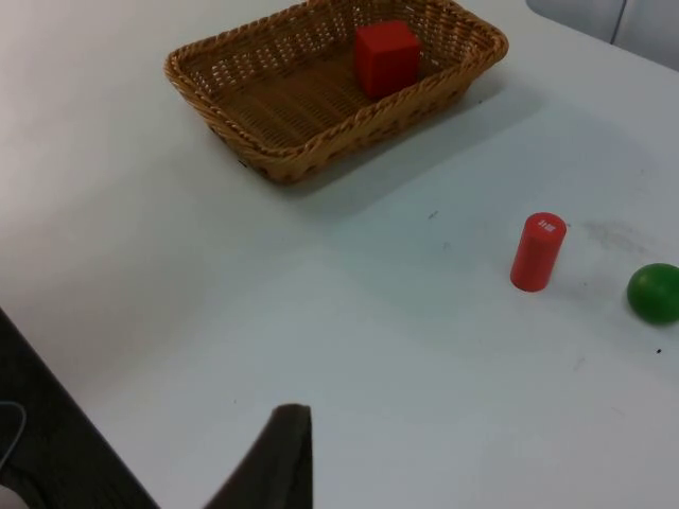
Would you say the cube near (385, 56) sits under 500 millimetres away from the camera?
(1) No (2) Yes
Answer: 1
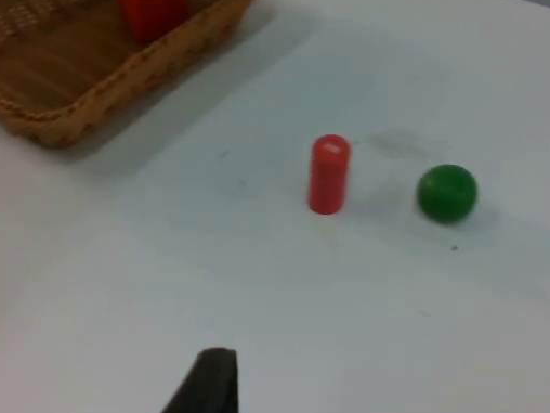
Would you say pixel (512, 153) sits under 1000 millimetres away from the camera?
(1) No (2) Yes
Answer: 2
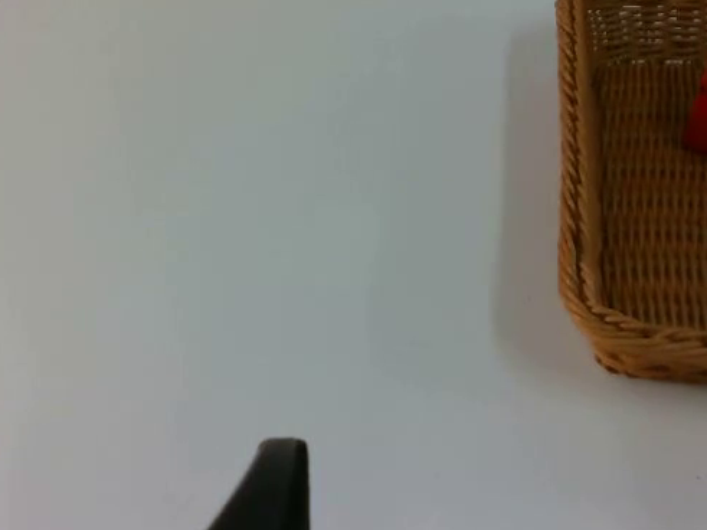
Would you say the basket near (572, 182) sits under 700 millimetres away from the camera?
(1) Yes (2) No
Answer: 1
